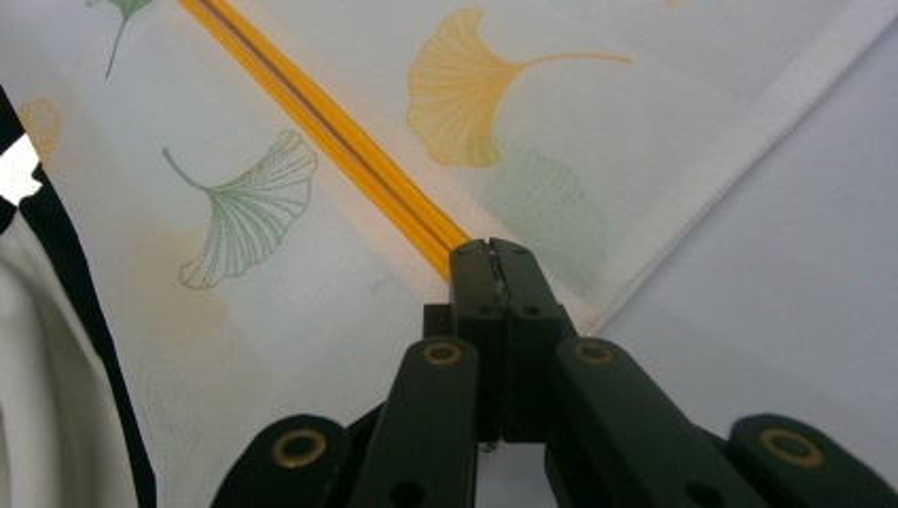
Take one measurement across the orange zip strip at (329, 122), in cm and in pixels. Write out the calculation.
Actual span ≈ 1.2 cm
Opposite edges: (314, 138), (342, 111)
Span in pixels = √((342 - 314)² + (138 - 111)²) = 39 px
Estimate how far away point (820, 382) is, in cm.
9.0
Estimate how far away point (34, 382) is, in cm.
13.1
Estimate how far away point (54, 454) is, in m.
0.131
